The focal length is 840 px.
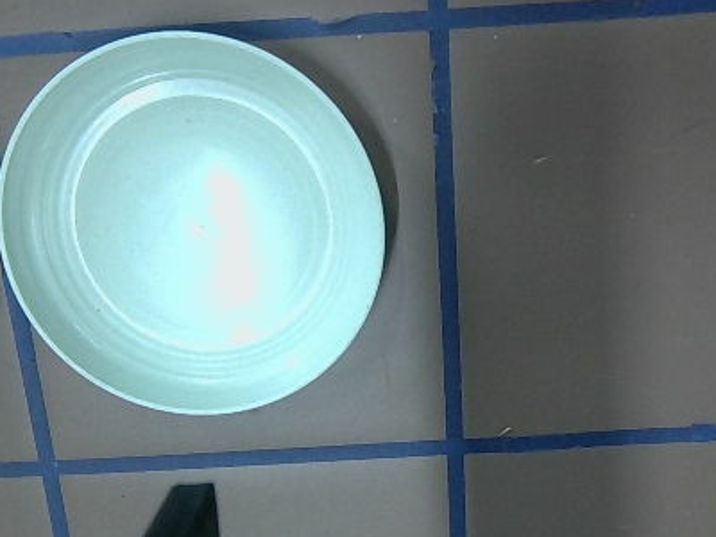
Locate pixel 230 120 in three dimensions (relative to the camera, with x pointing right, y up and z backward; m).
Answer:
(-0.065, 0.076, -0.438)

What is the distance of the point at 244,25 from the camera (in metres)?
0.432

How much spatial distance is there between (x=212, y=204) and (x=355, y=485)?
0.183 metres

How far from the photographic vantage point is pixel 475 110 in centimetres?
43.5

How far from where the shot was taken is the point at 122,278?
46.1cm

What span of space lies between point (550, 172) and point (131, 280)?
0.232 metres

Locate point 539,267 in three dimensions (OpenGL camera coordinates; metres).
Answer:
(0.099, 0.000, -0.453)

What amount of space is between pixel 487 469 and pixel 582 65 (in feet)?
0.765

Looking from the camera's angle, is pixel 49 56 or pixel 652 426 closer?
pixel 49 56

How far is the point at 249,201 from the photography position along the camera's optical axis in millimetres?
448

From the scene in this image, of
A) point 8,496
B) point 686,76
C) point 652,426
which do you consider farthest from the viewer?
point 8,496

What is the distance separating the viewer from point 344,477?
1.610 feet

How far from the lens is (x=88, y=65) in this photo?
1.367ft

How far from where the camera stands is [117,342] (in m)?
0.464

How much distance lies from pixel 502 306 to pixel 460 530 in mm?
142

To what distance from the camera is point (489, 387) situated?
472 millimetres

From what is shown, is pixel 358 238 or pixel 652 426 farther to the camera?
pixel 652 426

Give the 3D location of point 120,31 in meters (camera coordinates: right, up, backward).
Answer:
(-0.120, 0.120, -0.436)

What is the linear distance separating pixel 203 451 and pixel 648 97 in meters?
0.316

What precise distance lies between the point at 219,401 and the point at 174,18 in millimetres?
201

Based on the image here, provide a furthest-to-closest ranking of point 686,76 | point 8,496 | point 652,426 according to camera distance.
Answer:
1. point 8,496
2. point 652,426
3. point 686,76

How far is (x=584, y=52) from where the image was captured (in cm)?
42.5

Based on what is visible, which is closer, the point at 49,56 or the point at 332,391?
the point at 49,56
